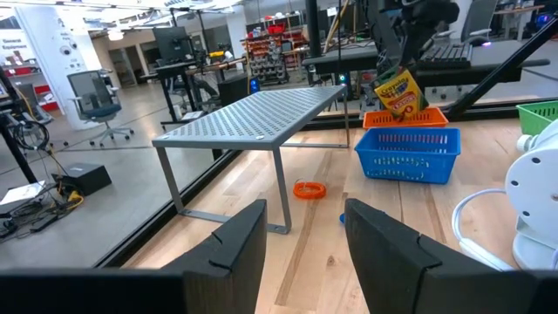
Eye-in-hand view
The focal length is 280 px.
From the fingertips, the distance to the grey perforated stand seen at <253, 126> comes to 0.31 m.
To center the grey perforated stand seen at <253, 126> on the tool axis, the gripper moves 0.05 m left and 0.04 m down.
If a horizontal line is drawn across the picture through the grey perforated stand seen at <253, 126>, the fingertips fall below it.
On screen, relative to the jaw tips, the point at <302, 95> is higher.
